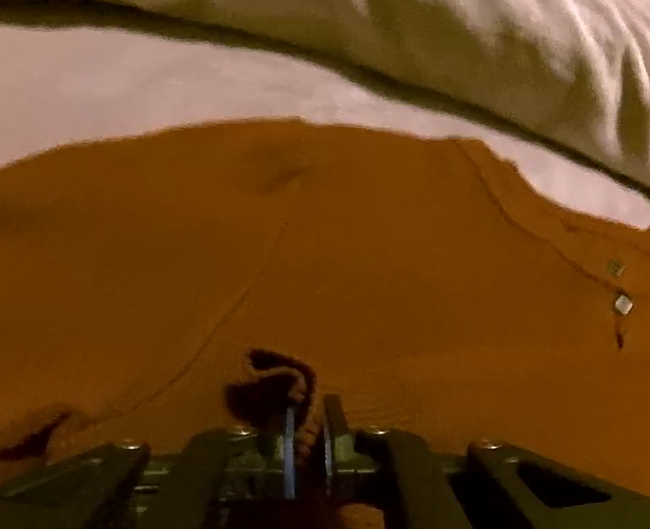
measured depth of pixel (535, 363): 203mm
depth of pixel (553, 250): 259mm
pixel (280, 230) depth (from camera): 208mm
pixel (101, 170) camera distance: 191mm
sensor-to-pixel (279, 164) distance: 234mm
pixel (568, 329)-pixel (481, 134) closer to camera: pixel (568, 329)
